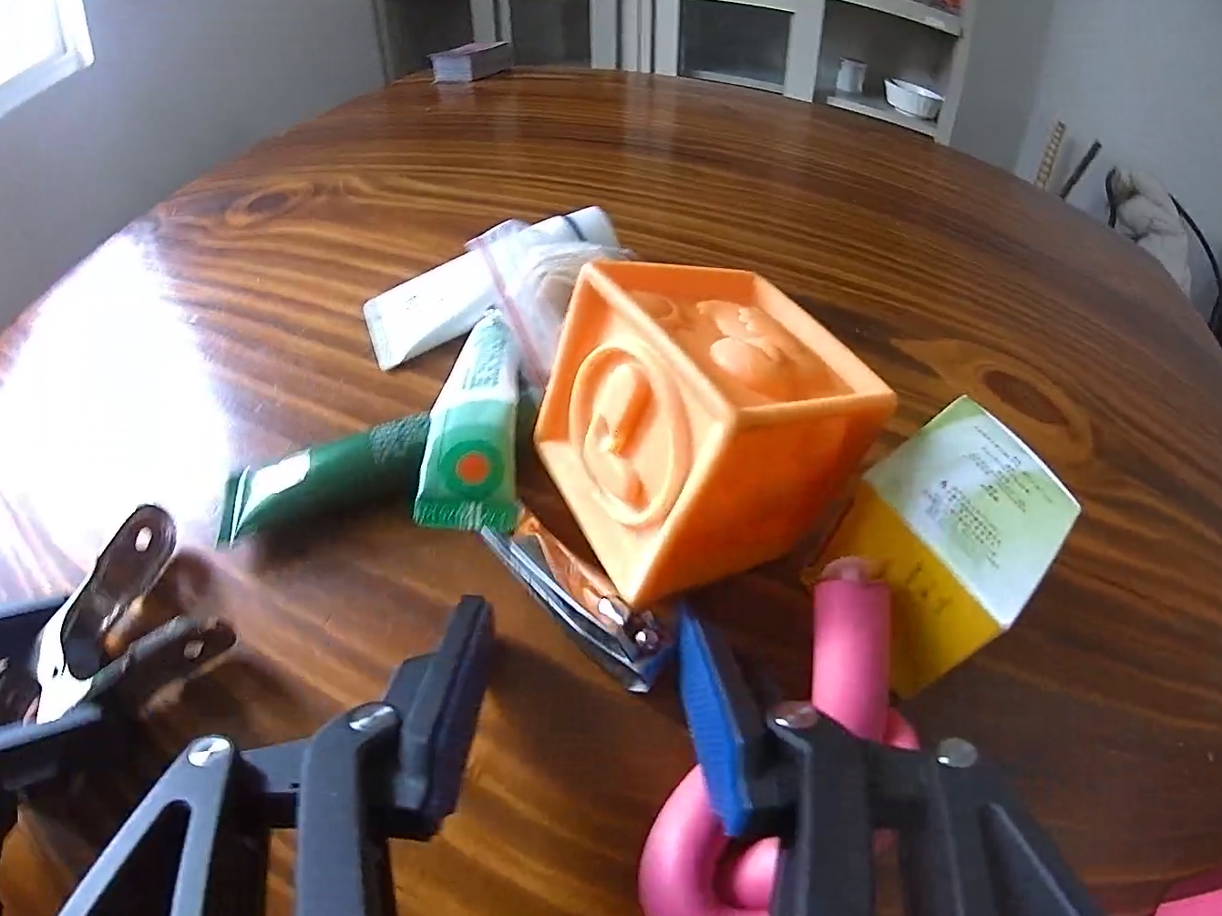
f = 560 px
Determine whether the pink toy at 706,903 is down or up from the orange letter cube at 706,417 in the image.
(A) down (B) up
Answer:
A
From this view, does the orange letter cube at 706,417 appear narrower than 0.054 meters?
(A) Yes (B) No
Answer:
B
